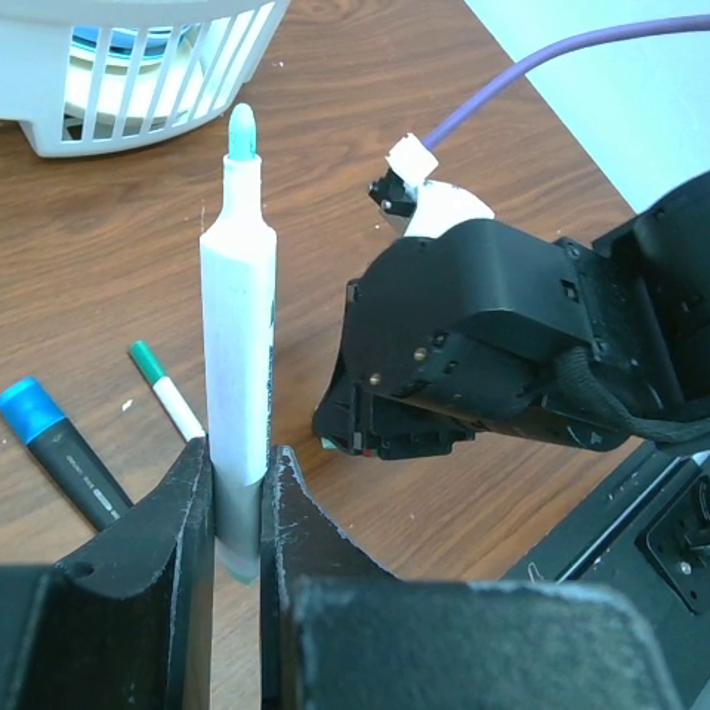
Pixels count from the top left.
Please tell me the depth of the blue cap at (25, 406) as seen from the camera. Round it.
about 32cm
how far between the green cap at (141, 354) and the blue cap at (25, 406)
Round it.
about 8cm
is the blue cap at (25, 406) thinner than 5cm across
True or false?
true
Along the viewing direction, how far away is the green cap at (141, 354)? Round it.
about 37cm
